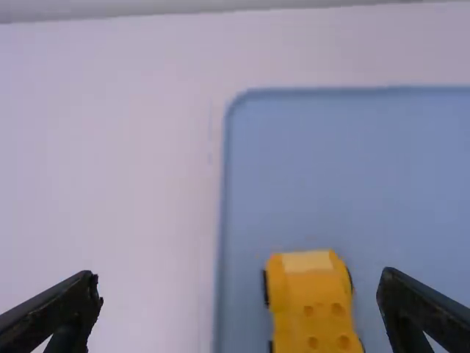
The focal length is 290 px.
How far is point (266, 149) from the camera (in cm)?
28.1
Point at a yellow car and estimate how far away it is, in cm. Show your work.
Pixel: (307, 284)
Endpoints: (268, 307), (351, 300)
Span in pixels = √((351 − 268)² + (307 − 300)²) = 83 px
Physical span ≈ 5.5 cm
Distance = focal length × physical span / span in pixels = 290 × 5.5 / 83 = 19.2 cm
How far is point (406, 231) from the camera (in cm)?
24.0
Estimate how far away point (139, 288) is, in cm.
24.0
